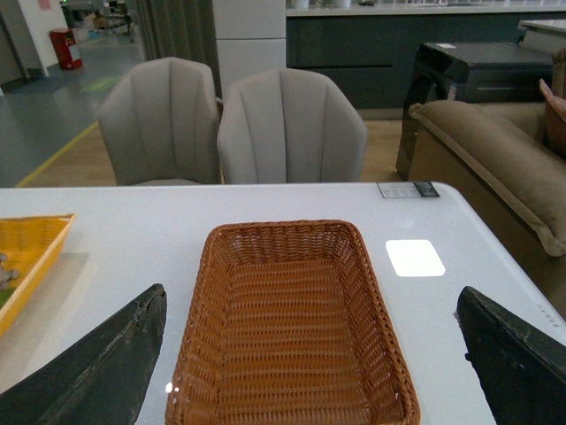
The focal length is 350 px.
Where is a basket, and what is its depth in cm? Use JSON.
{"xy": [292, 227], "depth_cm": 57.3}
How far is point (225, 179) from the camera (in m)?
1.070
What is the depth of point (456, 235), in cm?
68.8
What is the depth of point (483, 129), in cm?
118.9
